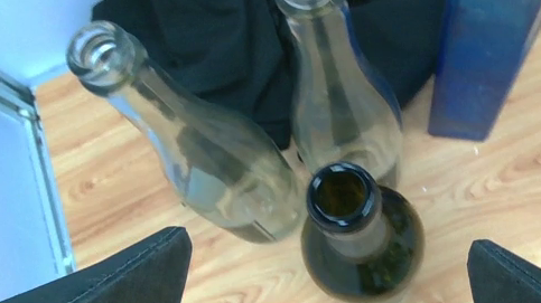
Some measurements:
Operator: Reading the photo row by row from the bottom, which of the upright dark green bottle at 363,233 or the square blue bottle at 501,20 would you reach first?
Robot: The upright dark green bottle.
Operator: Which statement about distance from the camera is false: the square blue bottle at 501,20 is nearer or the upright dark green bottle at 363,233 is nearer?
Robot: The square blue bottle is nearer.
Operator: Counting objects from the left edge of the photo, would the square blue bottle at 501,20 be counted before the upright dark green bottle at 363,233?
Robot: No.
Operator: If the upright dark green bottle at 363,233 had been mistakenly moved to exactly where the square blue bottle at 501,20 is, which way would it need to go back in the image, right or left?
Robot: Left.
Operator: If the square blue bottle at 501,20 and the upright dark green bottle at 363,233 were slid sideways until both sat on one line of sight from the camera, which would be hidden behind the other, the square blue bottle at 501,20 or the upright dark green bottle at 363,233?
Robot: The square blue bottle.
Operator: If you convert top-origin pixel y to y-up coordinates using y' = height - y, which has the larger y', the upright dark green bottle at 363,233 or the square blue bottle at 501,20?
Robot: The square blue bottle.
